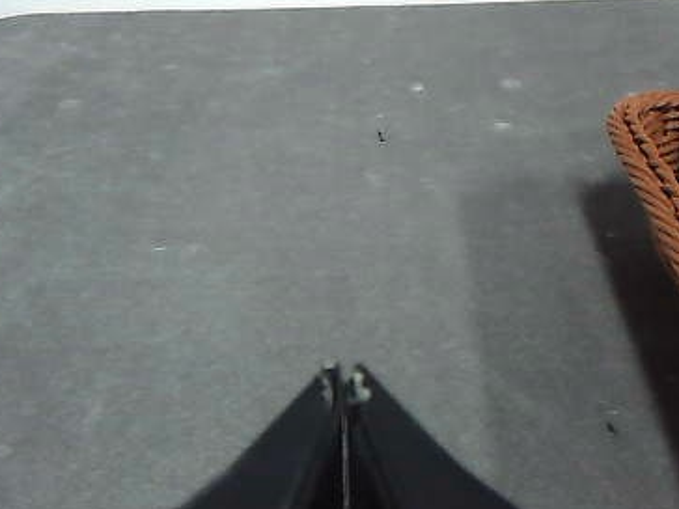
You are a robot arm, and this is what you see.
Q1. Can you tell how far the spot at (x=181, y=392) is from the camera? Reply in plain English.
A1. From the lens, the spot at (x=181, y=392) is about 12.4 inches away.

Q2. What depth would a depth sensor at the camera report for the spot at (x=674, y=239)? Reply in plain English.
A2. Along the camera's viewing axis, the spot at (x=674, y=239) is 11.1 inches out.

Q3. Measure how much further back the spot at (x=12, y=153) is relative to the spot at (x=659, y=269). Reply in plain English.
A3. Compared with the spot at (x=659, y=269), the spot at (x=12, y=153) is farther from the lens by 4.6 inches.

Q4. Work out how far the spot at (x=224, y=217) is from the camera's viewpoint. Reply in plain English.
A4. Seen from the camera, the spot at (x=224, y=217) lies at a depth of 16.7 inches.

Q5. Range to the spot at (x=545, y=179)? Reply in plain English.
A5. The camera sees the spot at (x=545, y=179) at a depth of 17.6 inches.

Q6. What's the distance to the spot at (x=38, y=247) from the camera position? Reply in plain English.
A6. Measured from the camera, the spot at (x=38, y=247) is 15.8 inches away.

